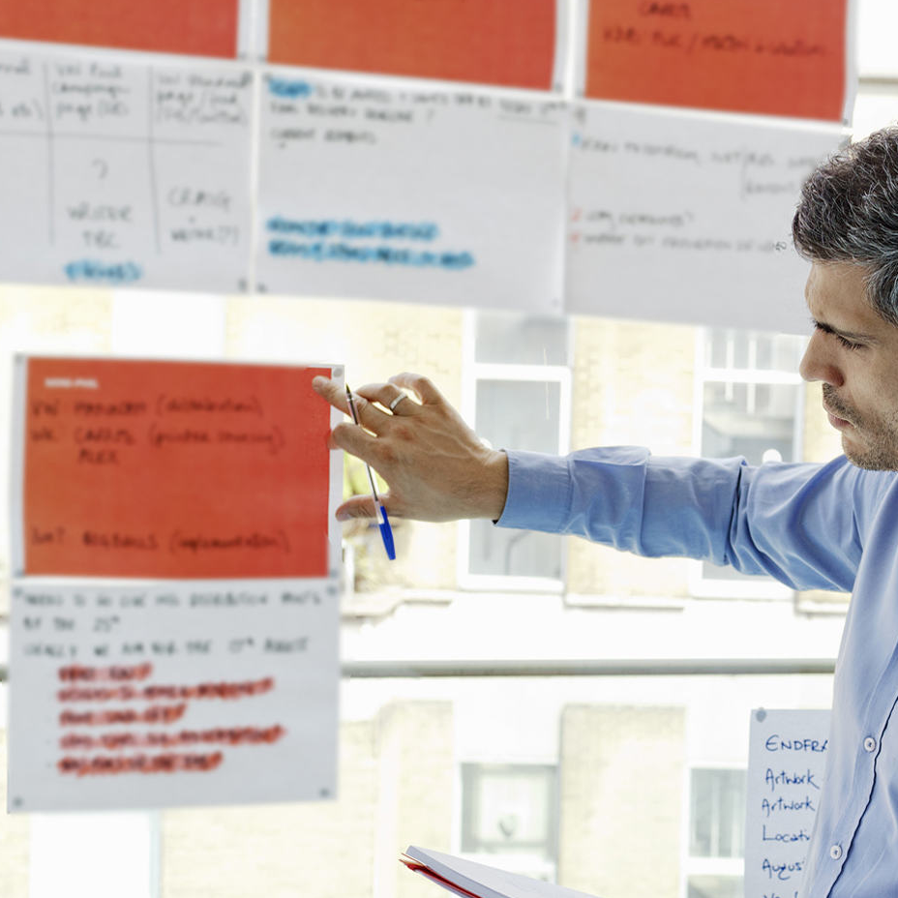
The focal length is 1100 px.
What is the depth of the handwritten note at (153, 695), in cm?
113.1
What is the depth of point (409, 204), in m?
1.14
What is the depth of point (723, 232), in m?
1.21
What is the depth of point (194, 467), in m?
1.12
